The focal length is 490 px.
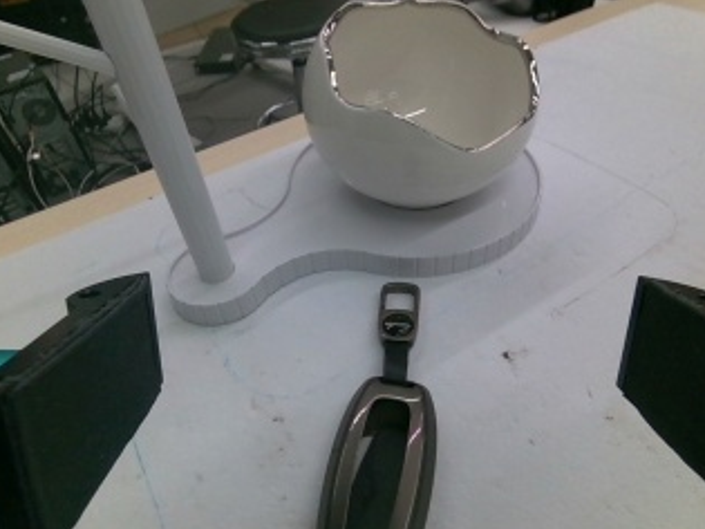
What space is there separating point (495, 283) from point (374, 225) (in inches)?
3.06

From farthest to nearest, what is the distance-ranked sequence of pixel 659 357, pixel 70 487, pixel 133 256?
pixel 133 256, pixel 659 357, pixel 70 487

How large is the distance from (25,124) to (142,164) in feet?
1.076

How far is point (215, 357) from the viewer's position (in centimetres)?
24.5

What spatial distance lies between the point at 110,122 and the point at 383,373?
6.192 ft

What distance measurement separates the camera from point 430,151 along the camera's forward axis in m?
0.241

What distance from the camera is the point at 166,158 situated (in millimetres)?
215

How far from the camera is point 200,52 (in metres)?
2.213

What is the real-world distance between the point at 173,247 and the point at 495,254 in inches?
7.93

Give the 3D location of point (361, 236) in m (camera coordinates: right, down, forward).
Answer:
(0.005, -0.016, 0.287)

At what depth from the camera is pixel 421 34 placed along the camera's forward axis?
304mm

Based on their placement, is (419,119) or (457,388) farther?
(419,119)

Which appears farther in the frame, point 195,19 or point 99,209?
point 195,19

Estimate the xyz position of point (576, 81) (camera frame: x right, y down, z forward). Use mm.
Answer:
(208, -170, 455)

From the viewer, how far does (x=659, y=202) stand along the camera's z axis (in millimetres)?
317

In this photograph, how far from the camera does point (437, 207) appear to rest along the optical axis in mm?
304

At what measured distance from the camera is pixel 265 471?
0.200 m

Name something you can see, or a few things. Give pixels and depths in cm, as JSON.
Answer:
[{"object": "white stand", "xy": [359, 236], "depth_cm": 28.7}, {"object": "dark key fob", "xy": [381, 447], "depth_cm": 19.6}]
